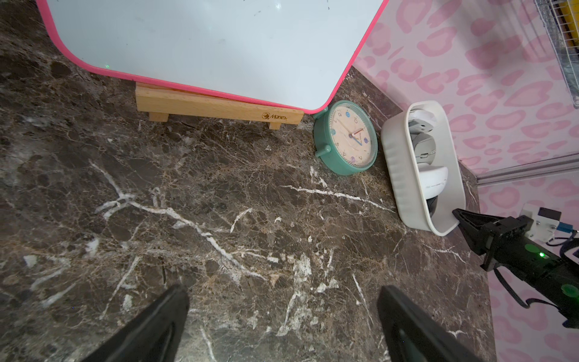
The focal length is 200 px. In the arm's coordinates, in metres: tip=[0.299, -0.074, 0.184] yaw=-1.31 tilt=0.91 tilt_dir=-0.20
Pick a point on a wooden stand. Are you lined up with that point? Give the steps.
Wooden stand: pixel (161, 101)
Spot straight below the gripper: (209, 270)
Gap right in the image ≈ -0.072 m
Gap up in the image ≈ 0.148 m
Image right, in the arm's axes = (cos(yaw), sin(yaw)) = (cos(-1.31), sin(-1.31)) = (0.258, -0.966)
Image up, in the arm's axes = (-sin(yaw), cos(yaw)) = (0.966, 0.258)
Move = gap right × image right + gap up × image up = -0.072 × (0.258, -0.966) + 0.148 × (0.966, 0.258) = (0.124, 0.108) m
New position = tip + move = (0.299, -0.074) + (0.124, 0.108) = (0.423, 0.034) m
Distance to move = √(0.124² + 0.108²) = 0.164 m
Lined up (within 0.02 m)? 0.164 ≥ 0.02, so no
